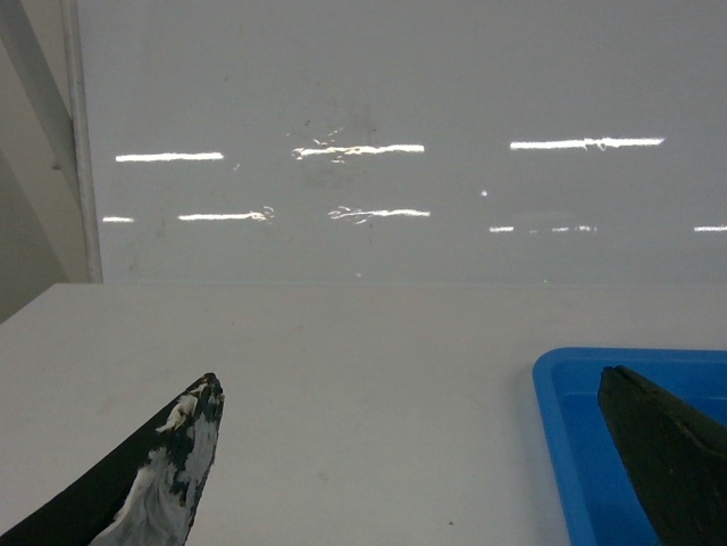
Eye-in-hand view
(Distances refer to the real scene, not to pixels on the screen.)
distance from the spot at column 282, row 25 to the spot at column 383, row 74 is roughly 0.126 meters
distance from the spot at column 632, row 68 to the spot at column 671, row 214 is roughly 0.157 meters
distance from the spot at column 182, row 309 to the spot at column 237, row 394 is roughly 0.165 meters
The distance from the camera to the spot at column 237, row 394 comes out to 0.400 meters.
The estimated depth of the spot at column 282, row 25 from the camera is 0.507 meters.
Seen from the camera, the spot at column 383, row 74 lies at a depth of 0.501 meters.
